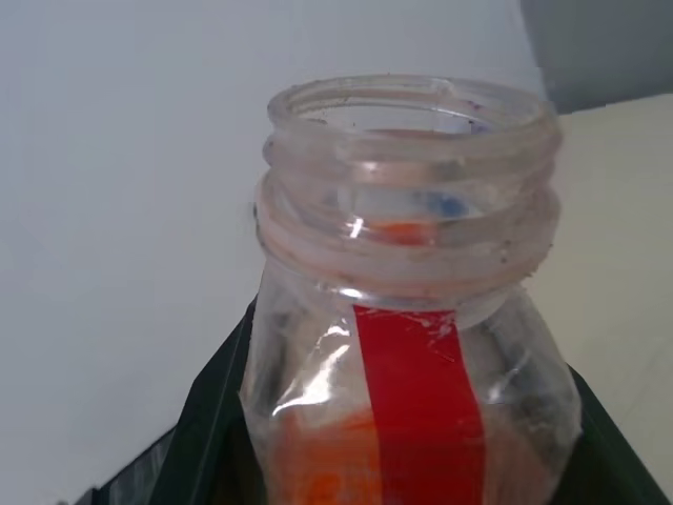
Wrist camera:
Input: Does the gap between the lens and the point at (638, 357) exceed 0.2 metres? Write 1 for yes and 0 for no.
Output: 1
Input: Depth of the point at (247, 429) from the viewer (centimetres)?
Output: 6.4
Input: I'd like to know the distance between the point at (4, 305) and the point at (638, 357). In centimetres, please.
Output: 60.4
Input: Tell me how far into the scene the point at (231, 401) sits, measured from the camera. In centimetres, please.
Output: 6.3
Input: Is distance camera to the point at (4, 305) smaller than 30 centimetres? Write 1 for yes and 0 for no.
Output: 0
